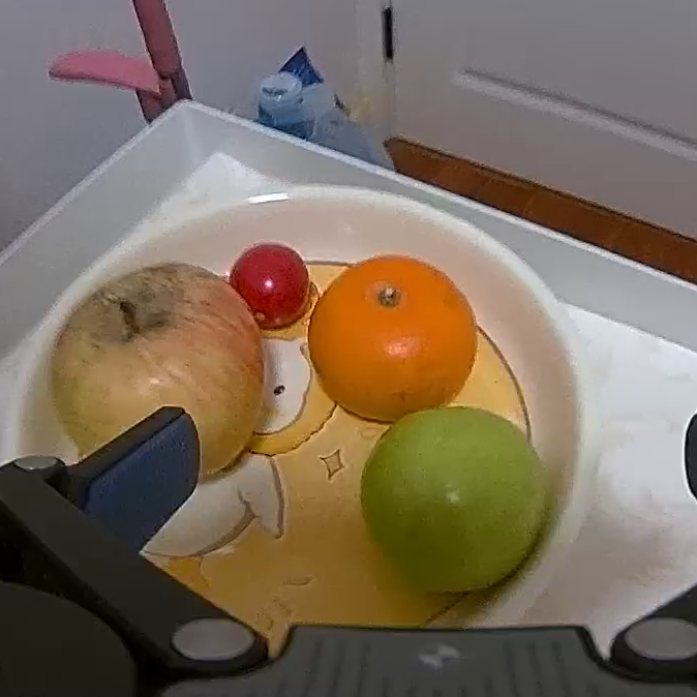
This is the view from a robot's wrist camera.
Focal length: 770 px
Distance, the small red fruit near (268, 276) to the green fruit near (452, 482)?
0.118 m
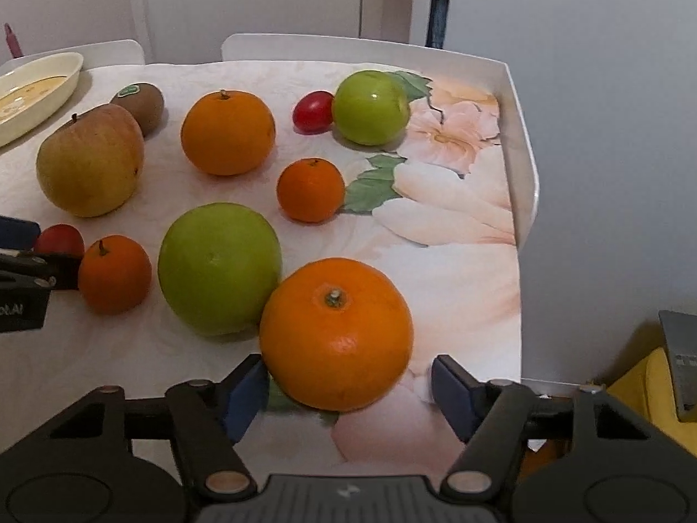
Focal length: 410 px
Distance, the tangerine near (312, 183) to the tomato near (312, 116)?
0.092 m
